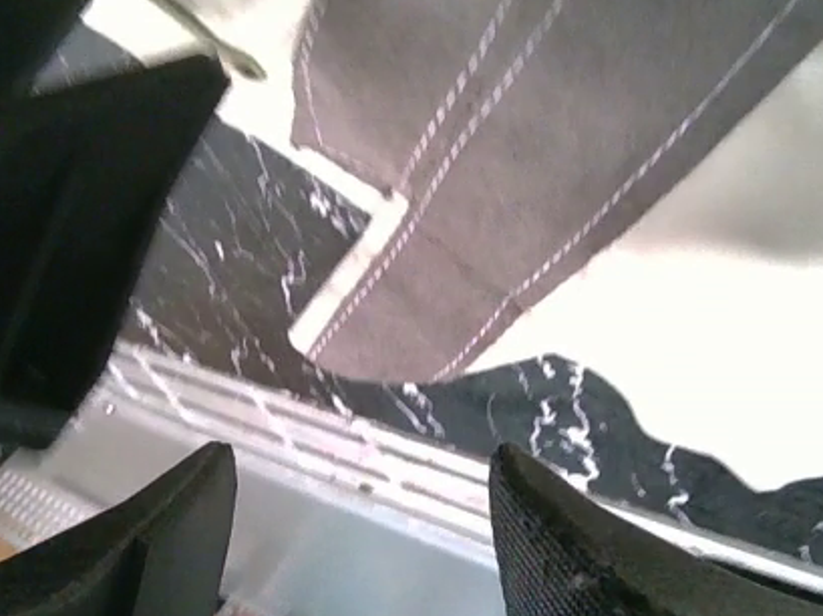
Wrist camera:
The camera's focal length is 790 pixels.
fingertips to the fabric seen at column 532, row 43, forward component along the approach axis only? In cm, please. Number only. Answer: 5.1
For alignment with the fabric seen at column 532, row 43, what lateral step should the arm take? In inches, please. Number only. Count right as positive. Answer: 1.2
